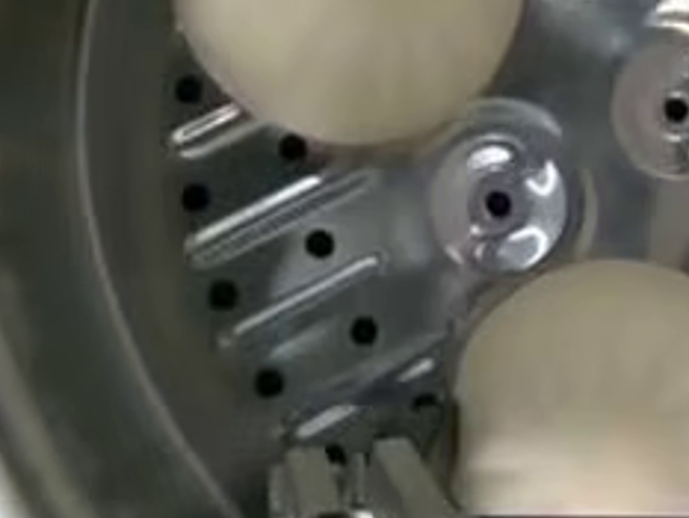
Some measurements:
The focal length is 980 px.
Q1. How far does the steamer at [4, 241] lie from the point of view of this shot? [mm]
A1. 183 mm.

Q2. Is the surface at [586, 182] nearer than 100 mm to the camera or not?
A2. No.

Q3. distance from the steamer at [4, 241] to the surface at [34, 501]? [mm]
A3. 46 mm.

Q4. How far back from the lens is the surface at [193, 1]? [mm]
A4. 204 mm.

